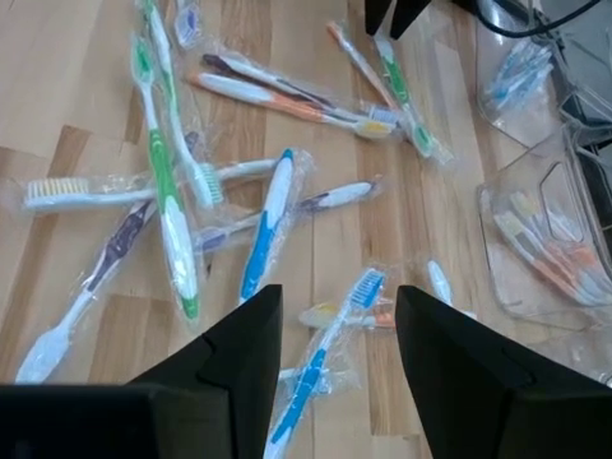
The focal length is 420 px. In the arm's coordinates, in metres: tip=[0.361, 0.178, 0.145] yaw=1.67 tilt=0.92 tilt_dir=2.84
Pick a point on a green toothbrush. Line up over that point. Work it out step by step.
Green toothbrush: pixel (177, 244)
Going straight down, the gripper lands at: (191, 373)
Error right in the image ≈ -0.023 m
Error up in the image ≈ 0.065 m
Image right, in the arm's axes = (cos(yaw), sin(yaw)) = (cos(1.67), sin(1.67)) = (-0.099, 0.995)
Image up, in the arm's axes = (-sin(yaw), cos(yaw)) = (-0.995, -0.099)
Move = error right × image right + error up × image up = -0.023 × (-0.099, 0.995) + 0.065 × (-0.995, -0.099) = (-0.062, -0.029) m
Goal = tip + move = (0.361, 0.178) + (-0.062, -0.029) = (0.299, 0.149) m
Length of the move = √((-0.062)² + (-0.029)²) = 0.068 m
Lined up before moving (within 0.02 m)? 0.068 ≥ 0.02, so no
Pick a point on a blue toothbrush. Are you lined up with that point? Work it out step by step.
Blue toothbrush: pixel (365, 293)
Going straight down, the gripper lands at: (191, 373)
Error right in the image ≈ 0.106 m
Error up in the image ≈ 0.057 m
Image right, in the arm's axes = (cos(yaw), sin(yaw)) = (cos(1.67), sin(1.67)) = (-0.099, 0.995)
Image up, in the arm's axes = (-sin(yaw), cos(yaw)) = (-0.995, -0.099)
Move = error right × image right + error up × image up = 0.106 × (-0.099, 0.995) + 0.057 × (-0.995, -0.099) = (-0.067, 0.100) m
Goal = tip + move = (0.361, 0.178) + (-0.067, 0.100) = (0.294, 0.278) m
Length of the move = √((-0.067)² + 0.100²) = 0.120 m
Lined up (within 0.02 m)? 0.120 ≥ 0.02, so no
